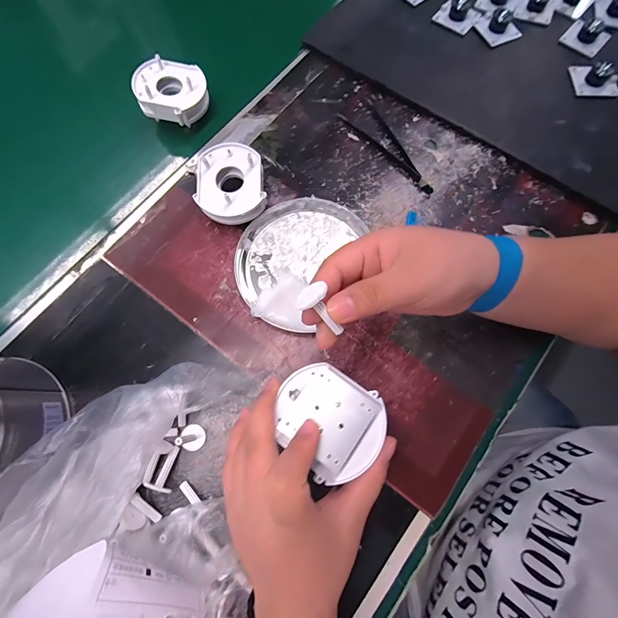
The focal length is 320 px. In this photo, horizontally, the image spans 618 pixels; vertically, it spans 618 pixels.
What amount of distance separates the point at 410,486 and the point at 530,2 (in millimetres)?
541

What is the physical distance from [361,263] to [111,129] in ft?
2.378

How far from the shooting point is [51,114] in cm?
59.0

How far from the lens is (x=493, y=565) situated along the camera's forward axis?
0.694 feet

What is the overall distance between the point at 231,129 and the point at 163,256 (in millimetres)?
161

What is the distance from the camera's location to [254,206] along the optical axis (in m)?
0.289

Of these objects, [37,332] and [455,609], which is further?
[37,332]

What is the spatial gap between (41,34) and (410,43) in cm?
58.0

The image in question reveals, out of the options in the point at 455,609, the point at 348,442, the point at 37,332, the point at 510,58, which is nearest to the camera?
the point at 348,442

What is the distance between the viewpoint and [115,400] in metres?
0.242

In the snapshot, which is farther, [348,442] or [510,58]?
[510,58]

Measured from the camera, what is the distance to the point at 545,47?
373mm

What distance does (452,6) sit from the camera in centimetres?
38.0

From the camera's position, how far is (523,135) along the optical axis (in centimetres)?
33.0

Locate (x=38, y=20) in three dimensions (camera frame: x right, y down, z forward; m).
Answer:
(-0.420, -0.447, 0.506)

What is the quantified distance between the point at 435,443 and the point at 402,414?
0.109 ft

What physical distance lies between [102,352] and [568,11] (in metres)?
0.637

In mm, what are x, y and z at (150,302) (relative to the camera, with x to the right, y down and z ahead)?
(-146, -6, 295)

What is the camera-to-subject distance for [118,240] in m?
0.313

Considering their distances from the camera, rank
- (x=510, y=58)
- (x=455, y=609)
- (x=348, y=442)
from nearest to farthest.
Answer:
(x=348, y=442) → (x=455, y=609) → (x=510, y=58)

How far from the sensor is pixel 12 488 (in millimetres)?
206

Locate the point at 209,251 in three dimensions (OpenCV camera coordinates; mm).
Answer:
(-96, -56, 309)
